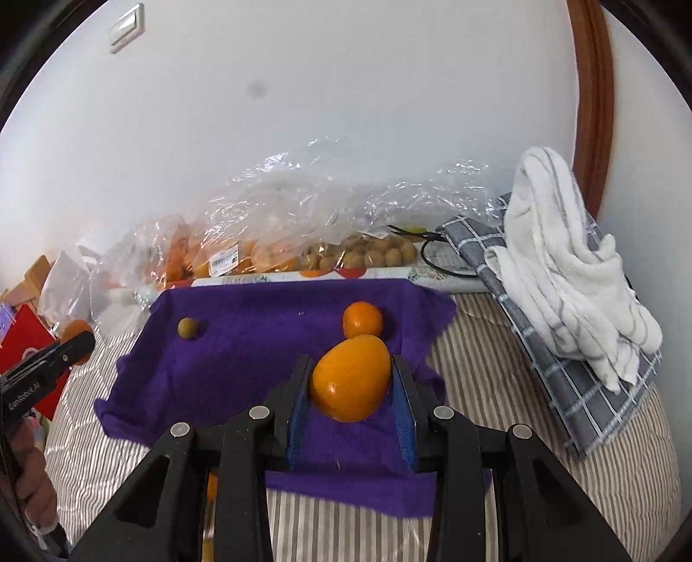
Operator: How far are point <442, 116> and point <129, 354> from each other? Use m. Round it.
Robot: 0.53 m
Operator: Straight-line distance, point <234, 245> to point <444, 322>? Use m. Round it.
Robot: 0.31 m
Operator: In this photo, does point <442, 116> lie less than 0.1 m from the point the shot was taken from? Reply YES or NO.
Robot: NO
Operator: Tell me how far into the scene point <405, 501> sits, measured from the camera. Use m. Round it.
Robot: 0.14 m
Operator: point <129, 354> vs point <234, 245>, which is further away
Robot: point <234, 245>
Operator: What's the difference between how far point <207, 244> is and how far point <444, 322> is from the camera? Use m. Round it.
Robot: 0.08 m
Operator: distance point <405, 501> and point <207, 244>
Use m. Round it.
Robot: 0.39 m
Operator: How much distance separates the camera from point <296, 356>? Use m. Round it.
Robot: 0.26 m
